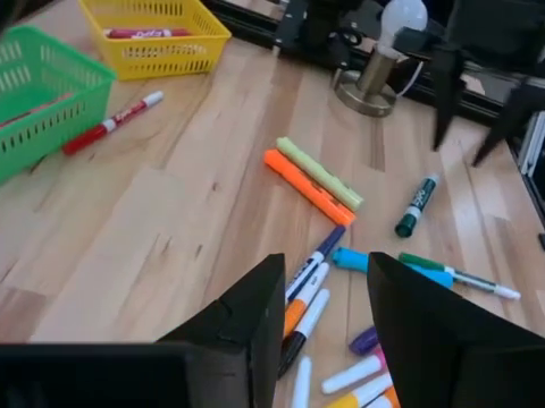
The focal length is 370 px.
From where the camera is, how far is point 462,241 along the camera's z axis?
0.410 m

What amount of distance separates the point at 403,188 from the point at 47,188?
376mm

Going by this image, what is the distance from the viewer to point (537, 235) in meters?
0.452

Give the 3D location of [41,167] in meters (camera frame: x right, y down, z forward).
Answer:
(-0.205, -0.033, 0.339)

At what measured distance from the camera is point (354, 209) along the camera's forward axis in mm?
385

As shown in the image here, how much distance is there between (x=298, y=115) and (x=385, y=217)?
0.609 ft

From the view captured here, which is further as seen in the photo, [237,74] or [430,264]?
[237,74]

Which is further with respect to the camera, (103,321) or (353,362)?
(353,362)

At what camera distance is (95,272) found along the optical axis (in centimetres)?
28.8

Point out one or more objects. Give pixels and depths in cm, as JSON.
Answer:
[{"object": "red marker", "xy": [114, 122], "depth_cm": 38.6}, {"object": "pale green highlighter", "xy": [319, 170], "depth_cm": 40.0}]

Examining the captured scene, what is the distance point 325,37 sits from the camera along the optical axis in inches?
22.24

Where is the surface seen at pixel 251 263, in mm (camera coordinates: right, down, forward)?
(-18, 52, 325)

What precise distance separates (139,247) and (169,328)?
0.246 feet

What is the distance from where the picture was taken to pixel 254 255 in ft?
1.089

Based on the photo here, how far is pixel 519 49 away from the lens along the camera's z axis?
269 mm

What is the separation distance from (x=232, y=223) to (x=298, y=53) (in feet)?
1.157

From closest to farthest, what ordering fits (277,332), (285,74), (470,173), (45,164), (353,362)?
(277,332)
(353,362)
(45,164)
(470,173)
(285,74)

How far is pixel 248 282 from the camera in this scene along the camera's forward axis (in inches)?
3.30
